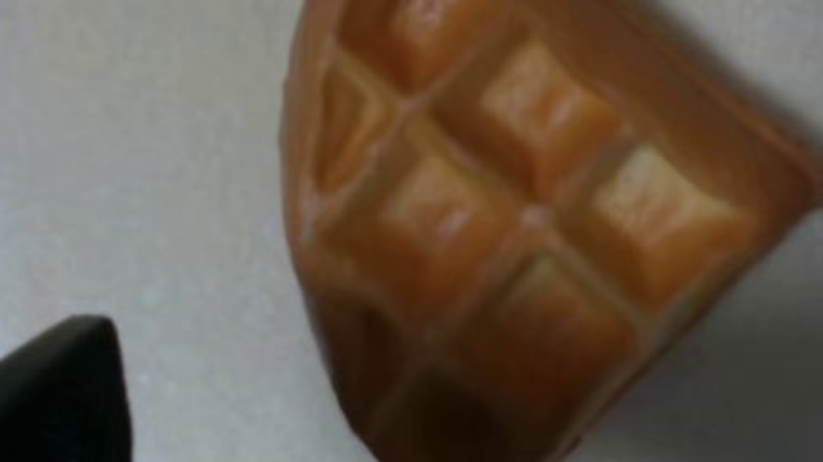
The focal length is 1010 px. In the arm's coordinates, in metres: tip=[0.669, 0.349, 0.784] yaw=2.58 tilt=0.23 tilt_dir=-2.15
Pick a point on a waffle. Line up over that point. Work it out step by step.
Waffle: at (526, 189)
Where the gripper would land: (534, 317)
Error right in the picture: about -0.001 m
Error up in the picture: about 0.018 m
Picture right, in the arm's axes = (cos(yaw), sin(yaw)) = (cos(2.58), sin(2.58)) = (-0.846, 0.533)
Picture up, in the arm's axes = (-sin(yaw), cos(yaw)) = (-0.533, -0.846)
Move = error right * picture right + error up * picture up = -0.001 * (-0.846, 0.533) + 0.018 * (-0.533, -0.846) = (-0.009, -0.016) m
Target = tip + move = (0.669, 0.349) + (-0.009, -0.016) = (0.660, 0.333) m
Length of the move = sqrt((-0.009)^2 + (-0.016)^2) = 0.018 m
Already lined up (within 0.02 m)? 0.018 < 0.02, so yes
